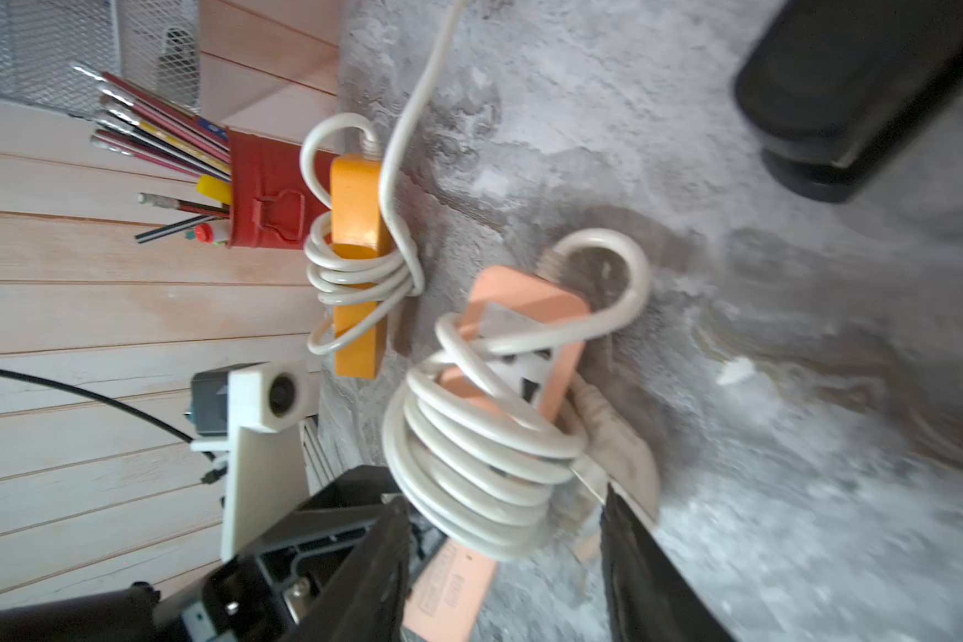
- the red pencil cup at 273,210 horizontal side vs hand: Left.
